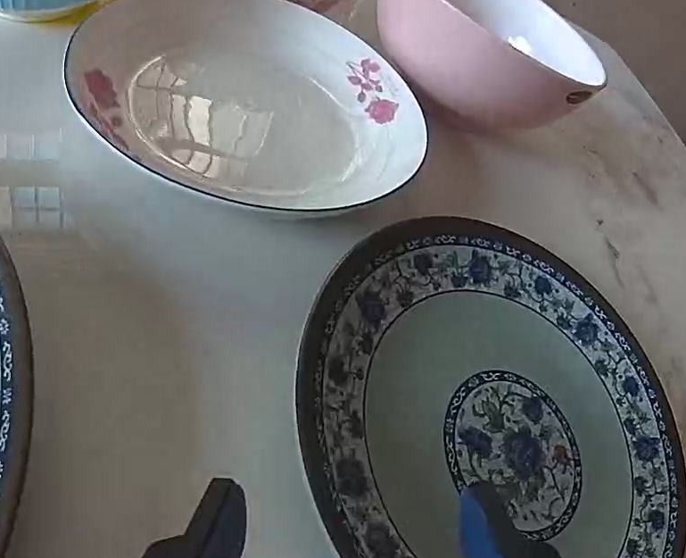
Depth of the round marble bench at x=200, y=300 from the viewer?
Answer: It's about 192 mm away.
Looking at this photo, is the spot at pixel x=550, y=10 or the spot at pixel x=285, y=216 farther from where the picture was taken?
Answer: It would be the spot at pixel x=550, y=10.
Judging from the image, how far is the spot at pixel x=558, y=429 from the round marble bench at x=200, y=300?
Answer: About 160 mm apart.
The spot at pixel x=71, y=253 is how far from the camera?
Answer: 181 mm or so.
